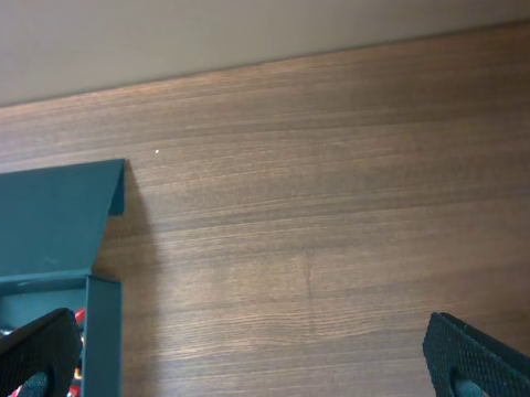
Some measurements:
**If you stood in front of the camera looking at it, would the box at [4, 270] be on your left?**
no

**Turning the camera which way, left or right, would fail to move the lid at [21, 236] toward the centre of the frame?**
right

